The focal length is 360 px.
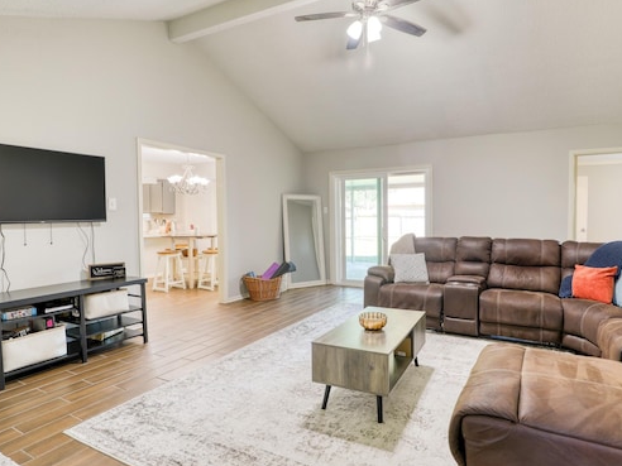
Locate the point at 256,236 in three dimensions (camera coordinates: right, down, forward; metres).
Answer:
(-0.84, 0.06, 5.80)

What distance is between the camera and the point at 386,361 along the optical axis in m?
2.03

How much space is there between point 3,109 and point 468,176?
17.6 feet

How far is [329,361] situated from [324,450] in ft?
1.57

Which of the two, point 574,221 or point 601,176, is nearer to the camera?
point 574,221

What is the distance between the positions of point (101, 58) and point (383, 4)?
280 centimetres

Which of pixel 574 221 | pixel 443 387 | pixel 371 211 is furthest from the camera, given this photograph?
pixel 371 211

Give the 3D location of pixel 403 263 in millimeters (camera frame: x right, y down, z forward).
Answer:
(1113, 360, 4215)

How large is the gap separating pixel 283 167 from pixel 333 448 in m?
5.12

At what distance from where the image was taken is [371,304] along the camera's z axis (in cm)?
411

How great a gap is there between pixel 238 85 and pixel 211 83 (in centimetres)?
50

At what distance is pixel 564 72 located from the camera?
3895 mm

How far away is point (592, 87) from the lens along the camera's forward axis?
3.98 meters

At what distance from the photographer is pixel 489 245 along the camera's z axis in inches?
160

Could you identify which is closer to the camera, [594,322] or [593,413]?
[593,413]

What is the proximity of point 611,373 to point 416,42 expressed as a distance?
373 cm

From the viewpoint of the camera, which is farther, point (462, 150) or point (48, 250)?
point (462, 150)

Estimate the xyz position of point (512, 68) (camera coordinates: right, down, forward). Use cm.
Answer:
(236, -192, 403)

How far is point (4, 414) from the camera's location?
243 cm

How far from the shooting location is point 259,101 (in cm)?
573

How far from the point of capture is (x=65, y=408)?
2473mm

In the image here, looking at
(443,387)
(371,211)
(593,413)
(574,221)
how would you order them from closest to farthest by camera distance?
(593,413)
(443,387)
(574,221)
(371,211)

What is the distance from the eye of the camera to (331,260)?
22.0 feet
